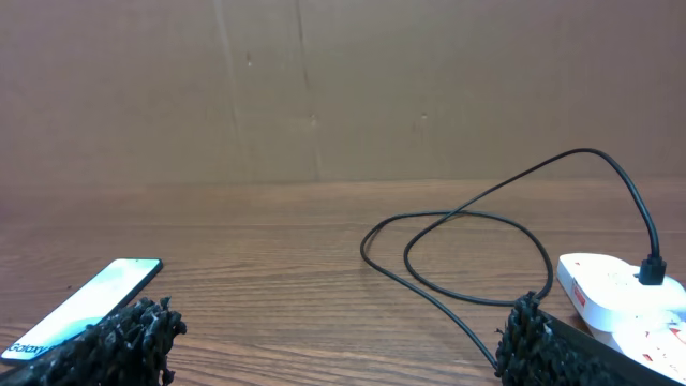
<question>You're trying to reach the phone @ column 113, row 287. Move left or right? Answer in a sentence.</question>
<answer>To line up with the phone @ column 113, row 287, the gripper must shift left.</answer>
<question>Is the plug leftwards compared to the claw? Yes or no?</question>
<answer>No</answer>
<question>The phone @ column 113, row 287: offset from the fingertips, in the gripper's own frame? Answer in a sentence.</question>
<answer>Move 10.7 inches to the left, 8.0 inches down and 9.9 inches forward.</answer>
